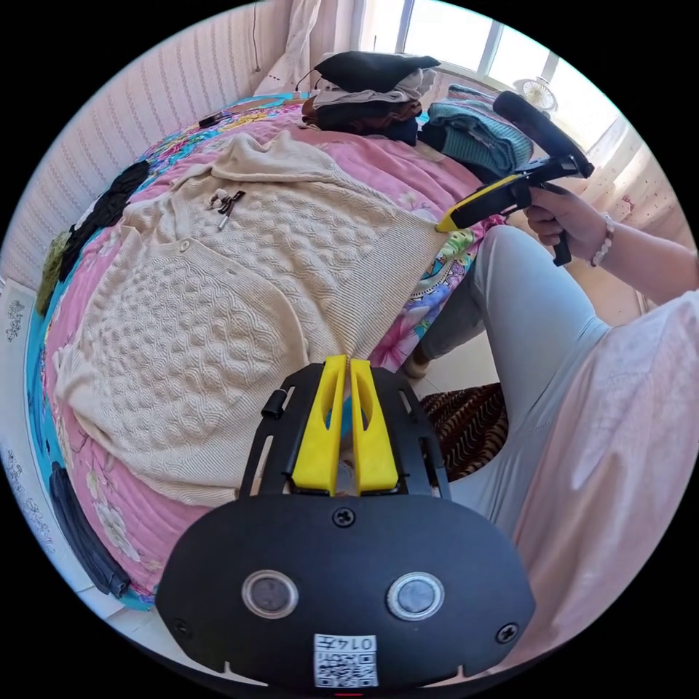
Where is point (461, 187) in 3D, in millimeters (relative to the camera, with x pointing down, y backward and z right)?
(-376, -327, 242)

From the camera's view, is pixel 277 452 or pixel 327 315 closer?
pixel 277 452

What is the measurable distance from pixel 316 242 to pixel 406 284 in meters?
0.128

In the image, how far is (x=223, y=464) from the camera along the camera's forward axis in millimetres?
181

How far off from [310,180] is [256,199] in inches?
3.80

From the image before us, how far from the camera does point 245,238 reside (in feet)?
0.806

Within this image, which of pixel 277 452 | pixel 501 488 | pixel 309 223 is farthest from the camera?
pixel 309 223

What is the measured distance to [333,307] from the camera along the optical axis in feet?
0.724

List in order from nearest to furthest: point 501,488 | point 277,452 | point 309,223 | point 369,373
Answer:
point 277,452
point 369,373
point 501,488
point 309,223

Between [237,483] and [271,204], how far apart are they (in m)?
0.386

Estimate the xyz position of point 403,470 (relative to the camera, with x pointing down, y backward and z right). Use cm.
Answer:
(3.9, -6.4, 1.8)

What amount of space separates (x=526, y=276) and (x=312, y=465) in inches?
16.37

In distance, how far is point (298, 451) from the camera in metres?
0.069

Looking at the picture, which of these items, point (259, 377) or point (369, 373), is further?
point (259, 377)

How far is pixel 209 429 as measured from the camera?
0.613 feet

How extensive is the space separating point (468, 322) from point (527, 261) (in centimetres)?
25.8

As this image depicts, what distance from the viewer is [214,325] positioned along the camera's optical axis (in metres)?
0.207

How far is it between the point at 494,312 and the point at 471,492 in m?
0.311

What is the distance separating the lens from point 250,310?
21.0 cm

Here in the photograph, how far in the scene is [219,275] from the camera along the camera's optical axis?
22.6 centimetres

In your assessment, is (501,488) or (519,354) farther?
(519,354)

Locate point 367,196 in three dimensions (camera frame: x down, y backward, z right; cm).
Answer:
(-24.0, -25.6, 2.2)

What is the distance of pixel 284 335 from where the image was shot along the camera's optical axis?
0.215 m
